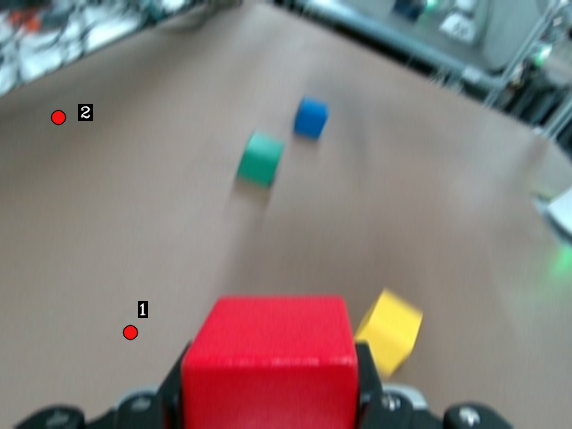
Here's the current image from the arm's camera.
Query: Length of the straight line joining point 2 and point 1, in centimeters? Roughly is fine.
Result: Roughly 34 centimeters.
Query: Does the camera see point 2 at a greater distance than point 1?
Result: Yep.
